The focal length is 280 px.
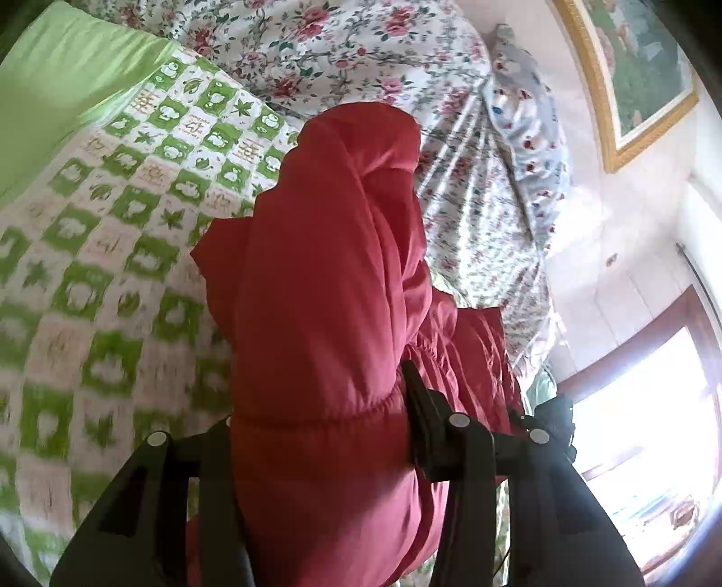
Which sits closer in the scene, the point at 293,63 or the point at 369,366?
the point at 369,366

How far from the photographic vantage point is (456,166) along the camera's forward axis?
428 millimetres

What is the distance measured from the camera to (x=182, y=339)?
0.183 metres

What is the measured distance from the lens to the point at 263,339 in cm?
8.1

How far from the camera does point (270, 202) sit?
0.350 ft

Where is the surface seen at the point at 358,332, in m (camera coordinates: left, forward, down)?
(-0.003, 0.085, 0.011)

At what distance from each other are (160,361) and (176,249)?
103mm

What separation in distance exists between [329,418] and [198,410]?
14.7 centimetres

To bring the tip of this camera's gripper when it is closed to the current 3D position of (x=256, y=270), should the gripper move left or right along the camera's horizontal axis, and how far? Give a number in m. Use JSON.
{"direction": "left", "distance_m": 0.031}

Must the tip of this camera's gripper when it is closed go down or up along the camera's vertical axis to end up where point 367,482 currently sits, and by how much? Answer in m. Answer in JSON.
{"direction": "down", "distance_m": 0.020}

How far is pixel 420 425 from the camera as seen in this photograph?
82 mm

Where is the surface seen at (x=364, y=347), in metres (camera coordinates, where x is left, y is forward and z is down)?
(-0.005, 0.084, 0.016)

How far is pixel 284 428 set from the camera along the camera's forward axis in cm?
7.1

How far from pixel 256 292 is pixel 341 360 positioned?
3.5 cm

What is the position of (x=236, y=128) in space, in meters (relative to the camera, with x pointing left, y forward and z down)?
(0.143, 0.289, -0.212)

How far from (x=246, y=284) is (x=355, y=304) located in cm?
3.8

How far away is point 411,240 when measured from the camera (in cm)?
12.7

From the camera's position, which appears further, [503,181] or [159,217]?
[503,181]

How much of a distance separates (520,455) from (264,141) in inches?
15.34

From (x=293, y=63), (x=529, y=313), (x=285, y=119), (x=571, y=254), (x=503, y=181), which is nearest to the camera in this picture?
(x=293, y=63)

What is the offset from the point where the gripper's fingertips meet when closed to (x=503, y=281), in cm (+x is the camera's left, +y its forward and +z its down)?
(-48.5, 64.0, -7.5)

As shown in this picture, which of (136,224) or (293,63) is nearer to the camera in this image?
(136,224)

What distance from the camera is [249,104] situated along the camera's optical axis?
0.919 feet

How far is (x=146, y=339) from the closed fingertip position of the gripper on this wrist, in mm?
146

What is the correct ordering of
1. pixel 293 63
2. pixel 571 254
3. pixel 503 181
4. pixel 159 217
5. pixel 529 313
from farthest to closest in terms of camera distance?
pixel 571 254 → pixel 529 313 → pixel 503 181 → pixel 293 63 → pixel 159 217

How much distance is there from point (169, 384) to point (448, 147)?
48.1 centimetres

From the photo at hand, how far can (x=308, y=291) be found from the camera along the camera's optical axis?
0.086 m
